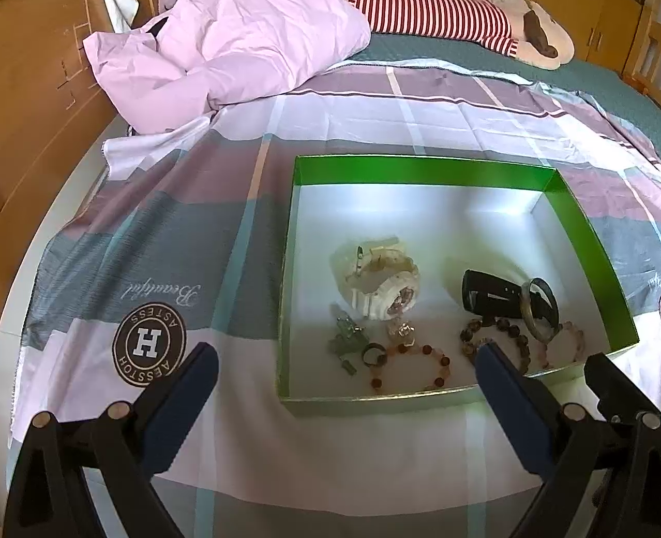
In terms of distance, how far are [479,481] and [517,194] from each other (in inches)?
11.12

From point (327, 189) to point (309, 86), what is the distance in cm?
32.5

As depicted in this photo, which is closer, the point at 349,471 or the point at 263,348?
the point at 349,471

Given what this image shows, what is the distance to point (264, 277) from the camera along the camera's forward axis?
0.28 metres

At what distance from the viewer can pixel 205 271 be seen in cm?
28.9

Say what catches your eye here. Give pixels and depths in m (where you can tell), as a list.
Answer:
- white watch (380, 279): 0.242 m
- pink duvet (237, 45): 0.418 m
- green pendant (345, 340): 0.246 m
- green box (423, 171): 0.278 m
- black watch (498, 294): 0.230 m
- dark bangle (541, 308)

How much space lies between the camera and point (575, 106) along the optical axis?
1.608 feet

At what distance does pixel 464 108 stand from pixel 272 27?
36.1 centimetres

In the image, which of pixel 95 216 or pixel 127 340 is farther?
pixel 95 216

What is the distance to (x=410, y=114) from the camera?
44.6 cm

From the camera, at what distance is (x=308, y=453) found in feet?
0.66

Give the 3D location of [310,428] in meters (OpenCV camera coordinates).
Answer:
(-0.016, 0.117, 0.212)

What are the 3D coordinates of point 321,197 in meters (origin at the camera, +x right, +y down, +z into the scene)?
(-0.009, -0.069, 0.305)

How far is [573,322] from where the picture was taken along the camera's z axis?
240 mm

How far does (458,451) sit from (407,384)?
68mm

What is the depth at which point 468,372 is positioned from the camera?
0.753ft

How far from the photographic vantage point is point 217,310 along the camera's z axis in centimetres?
26.6

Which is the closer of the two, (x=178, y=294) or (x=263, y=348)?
(x=263, y=348)
